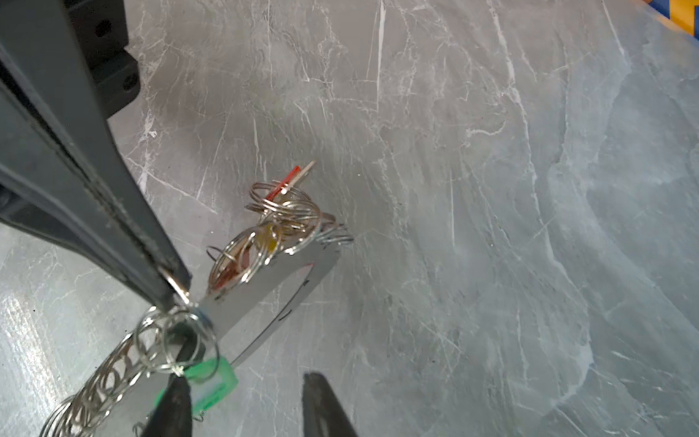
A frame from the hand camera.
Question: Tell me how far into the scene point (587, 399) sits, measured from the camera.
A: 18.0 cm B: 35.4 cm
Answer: B: 35.4 cm

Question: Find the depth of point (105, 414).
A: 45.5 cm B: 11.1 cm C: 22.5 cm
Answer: B: 11.1 cm

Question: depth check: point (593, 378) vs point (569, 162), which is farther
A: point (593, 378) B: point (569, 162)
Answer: B: point (569, 162)

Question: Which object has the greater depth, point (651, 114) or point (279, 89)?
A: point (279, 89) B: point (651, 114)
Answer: B: point (651, 114)

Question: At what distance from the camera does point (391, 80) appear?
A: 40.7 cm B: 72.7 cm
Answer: A: 40.7 cm

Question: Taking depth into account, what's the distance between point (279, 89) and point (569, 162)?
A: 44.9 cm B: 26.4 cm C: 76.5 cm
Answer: B: 26.4 cm

